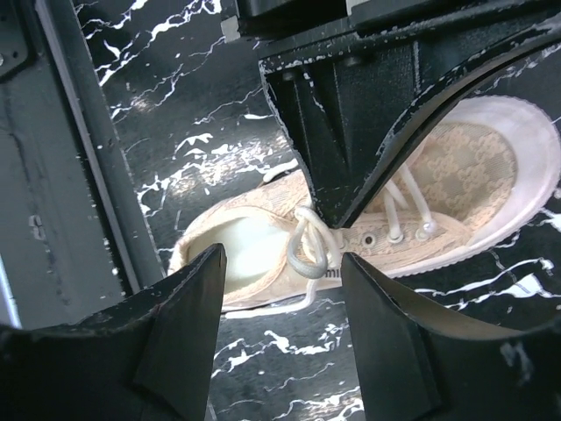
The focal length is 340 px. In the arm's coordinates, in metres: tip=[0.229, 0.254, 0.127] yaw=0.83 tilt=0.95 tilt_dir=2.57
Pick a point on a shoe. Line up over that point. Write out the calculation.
Shoe: at (482, 174)
Going straight down, the gripper lands at: (299, 253)
Gap right in the image: about 0.102 m
Gap up in the image: about 0.044 m
Image right, in the arm's axes = (cos(yaw), sin(yaw)) = (cos(0.83), sin(0.83)) = (0.675, 0.738)
Image up, in the arm's axes = (-sin(yaw), cos(yaw)) = (-0.738, 0.675)
Move = gap right * image right + gap up * image up = 0.102 * (0.675, 0.738) + 0.044 * (-0.738, 0.675) = (0.036, 0.105) m
Goal = tip + move = (0.229, 0.254) + (0.036, 0.105) = (0.265, 0.359) m
Distance to move = sqrt(0.036^2 + 0.105^2) = 0.111 m
Already lined up (within 0.02 m)? 0.111 >= 0.02, so no
